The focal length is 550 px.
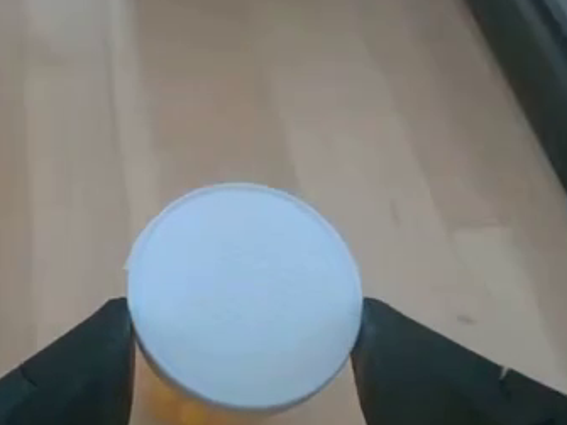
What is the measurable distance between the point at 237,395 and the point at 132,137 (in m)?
0.124

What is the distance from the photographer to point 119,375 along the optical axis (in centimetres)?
9.4

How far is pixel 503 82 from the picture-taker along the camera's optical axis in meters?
0.248

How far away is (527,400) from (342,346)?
0.120 ft

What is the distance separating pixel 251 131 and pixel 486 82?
10.4 cm

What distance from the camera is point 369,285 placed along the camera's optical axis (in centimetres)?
18.7

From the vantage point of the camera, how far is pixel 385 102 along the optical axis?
229 mm

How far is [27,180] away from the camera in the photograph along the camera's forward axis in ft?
0.581

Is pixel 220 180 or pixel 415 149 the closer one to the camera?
pixel 220 180

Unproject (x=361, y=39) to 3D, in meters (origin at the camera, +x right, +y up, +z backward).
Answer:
(0.031, 0.072, -0.243)

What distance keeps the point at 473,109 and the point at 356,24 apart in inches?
2.35

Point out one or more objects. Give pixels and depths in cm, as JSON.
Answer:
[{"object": "upright orange bottle", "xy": [239, 297], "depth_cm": 10.3}]

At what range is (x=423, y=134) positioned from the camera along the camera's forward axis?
22.4cm

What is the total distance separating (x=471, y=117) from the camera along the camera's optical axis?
0.234 m

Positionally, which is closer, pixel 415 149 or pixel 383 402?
pixel 383 402

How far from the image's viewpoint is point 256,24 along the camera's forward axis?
23.6cm

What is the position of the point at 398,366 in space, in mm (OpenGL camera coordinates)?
(17, -24, -87)

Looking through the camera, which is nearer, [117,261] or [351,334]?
[351,334]
